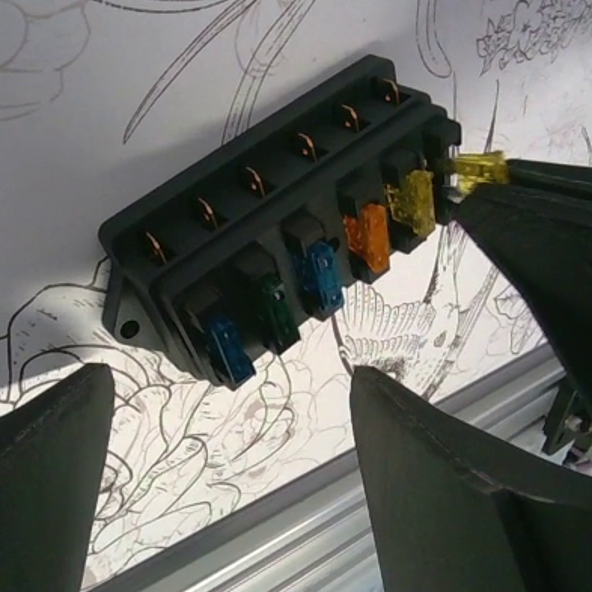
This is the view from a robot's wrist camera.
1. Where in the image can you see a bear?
This image doesn't seem to have a bear in it.
